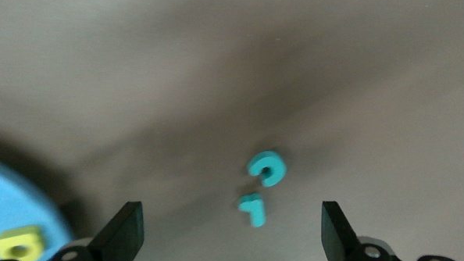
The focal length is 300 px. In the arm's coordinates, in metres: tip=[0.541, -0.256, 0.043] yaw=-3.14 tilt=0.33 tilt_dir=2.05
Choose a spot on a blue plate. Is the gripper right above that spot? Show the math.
Blue plate: at (16, 204)
Spot straight below the gripper: (226, 156)
Offset right in the picture ~ -0.134 m
Offset up in the picture ~ -0.014 m
Picture right, in the arm's axes = (cos(yaw), sin(yaw)) = (cos(-3.14), sin(-3.14)) = (-1.000, -0.002)
Picture up, in the arm's axes = (-sin(yaw), cos(yaw)) = (0.002, -1.000)
Move = offset right * picture right + offset up * picture up = -0.134 * (-1.000, -0.002) + (-0.014) * (0.002, -1.000) = (0.134, 0.014) m
Goal = tip + move = (0.541, -0.256) + (0.134, 0.014) = (0.675, -0.242) m
Length of the move = sqrt(0.134**2 + 0.014**2) = 0.135 m
Lined up (within 0.02 m)? 0.135 >= 0.02, so no
